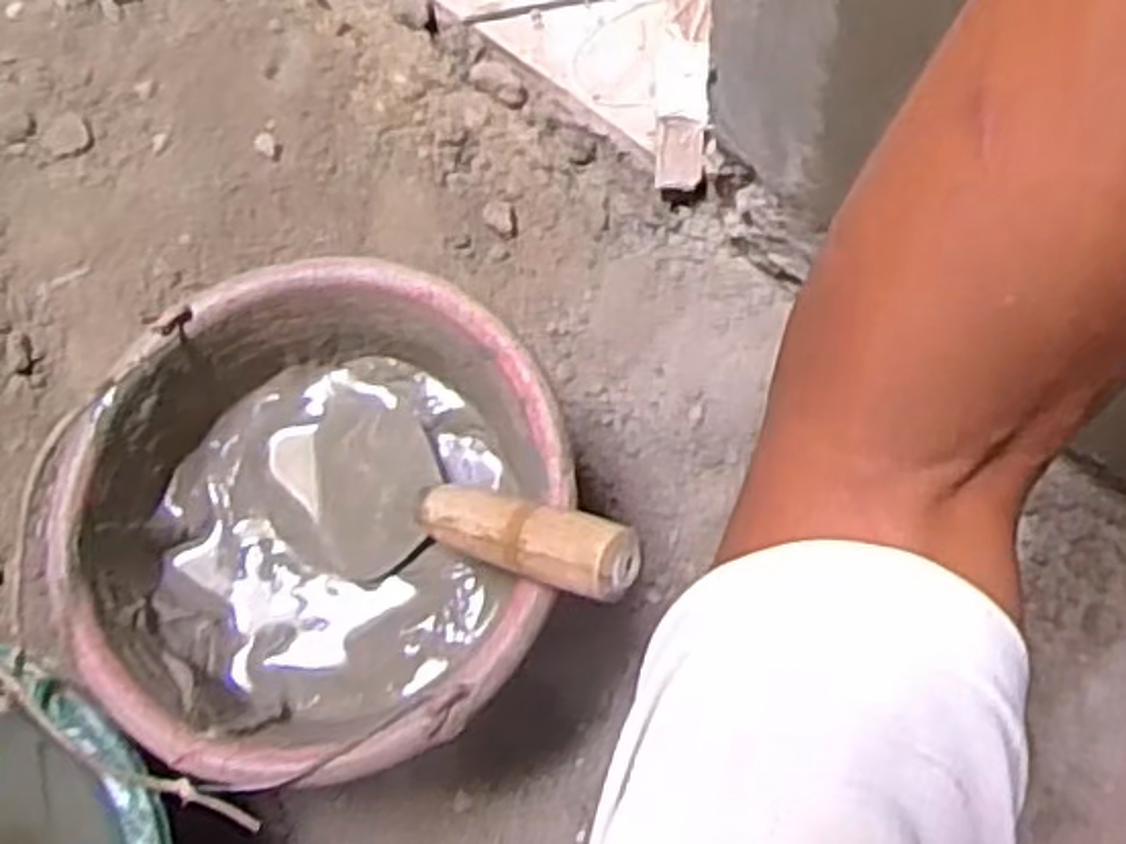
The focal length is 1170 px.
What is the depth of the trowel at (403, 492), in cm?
56.6
